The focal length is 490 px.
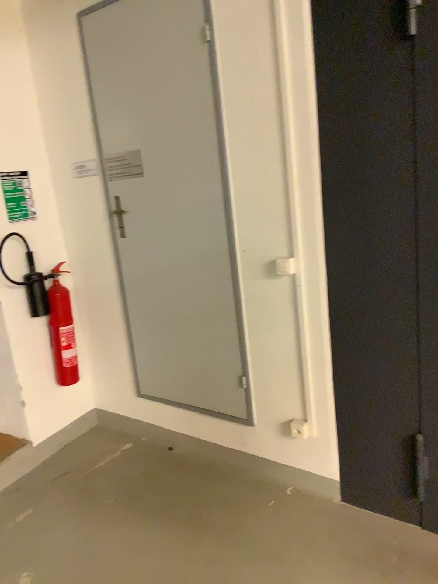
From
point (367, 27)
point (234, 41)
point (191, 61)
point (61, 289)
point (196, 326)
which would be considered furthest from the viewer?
point (61, 289)

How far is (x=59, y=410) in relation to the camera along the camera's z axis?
305 cm

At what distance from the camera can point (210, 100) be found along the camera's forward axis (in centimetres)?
215

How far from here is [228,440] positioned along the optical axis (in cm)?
263

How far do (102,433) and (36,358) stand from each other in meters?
0.68

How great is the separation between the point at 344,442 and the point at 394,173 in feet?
3.92

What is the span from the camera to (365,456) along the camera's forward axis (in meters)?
2.14

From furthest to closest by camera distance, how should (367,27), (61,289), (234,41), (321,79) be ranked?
(61,289) > (234,41) > (321,79) > (367,27)

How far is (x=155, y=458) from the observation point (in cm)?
279

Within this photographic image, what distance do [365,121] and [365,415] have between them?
121 centimetres

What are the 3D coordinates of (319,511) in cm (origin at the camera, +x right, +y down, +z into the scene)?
(46, 103, 222)

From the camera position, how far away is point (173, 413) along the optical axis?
2832 mm

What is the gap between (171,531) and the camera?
2209 millimetres

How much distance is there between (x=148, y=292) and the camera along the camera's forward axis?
268 centimetres

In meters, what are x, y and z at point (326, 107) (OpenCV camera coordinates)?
(0.42, -0.69, 1.88)

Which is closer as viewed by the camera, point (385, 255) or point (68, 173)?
point (385, 255)

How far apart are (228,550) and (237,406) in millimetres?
665

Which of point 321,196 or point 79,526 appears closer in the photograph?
point 321,196

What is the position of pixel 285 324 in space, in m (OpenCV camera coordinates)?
(0.31, 0.18, 2.22)

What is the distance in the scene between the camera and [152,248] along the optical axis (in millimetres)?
2582

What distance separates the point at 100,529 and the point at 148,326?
1.04m

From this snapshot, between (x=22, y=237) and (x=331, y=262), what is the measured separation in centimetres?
178

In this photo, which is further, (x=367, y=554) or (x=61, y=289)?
(x=61, y=289)
